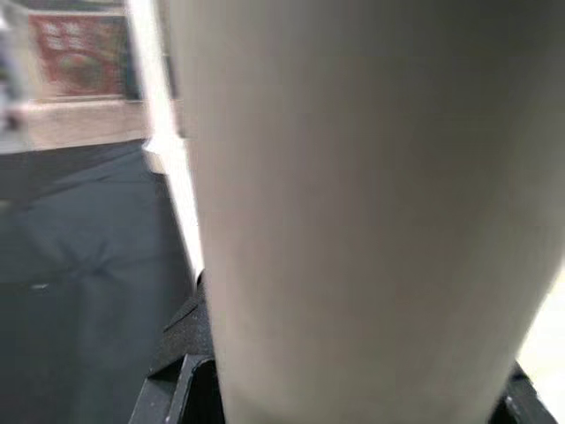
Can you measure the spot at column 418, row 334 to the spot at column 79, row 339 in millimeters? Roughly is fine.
266
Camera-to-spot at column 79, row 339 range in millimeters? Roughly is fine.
248
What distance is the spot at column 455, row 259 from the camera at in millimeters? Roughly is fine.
46
